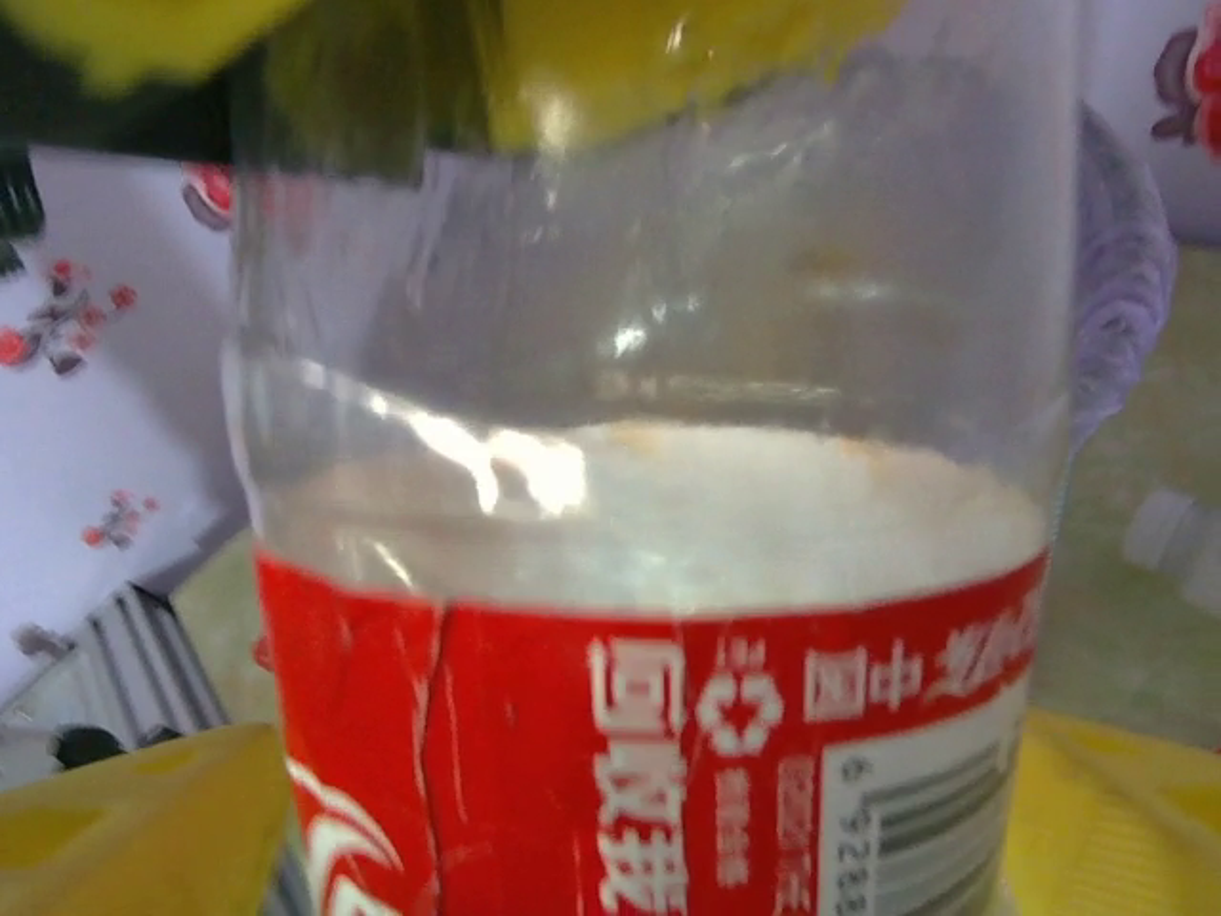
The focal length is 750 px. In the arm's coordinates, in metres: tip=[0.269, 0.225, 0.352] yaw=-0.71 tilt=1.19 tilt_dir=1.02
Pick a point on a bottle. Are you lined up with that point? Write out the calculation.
Bottle: at (1172, 539)
Going straight down, the gripper lands: below the image
Error right in the image ≈ 0.190 m
Error up in the image ≈ 0.196 m
Image right, in the arm's axes = (cos(yaw), sin(yaw)) = (cos(-0.71), sin(-0.71)) = (0.758, -0.652)
Image up, in the arm's axes = (-sin(yaw), cos(yaw)) = (0.652, 0.758)
Move = error right × image right + error up × image up = 0.190 × (0.758, -0.652) + 0.196 × (0.652, 0.758) = (0.272, 0.025) m
Target = tip + move = (0.269, 0.225) + (0.272, 0.025) = (0.541, 0.250) m
Length of the move = √(0.272² + 0.025²) = 0.273 m
Lined up (within 0.02 m)? 0.273 ≥ 0.02, so no
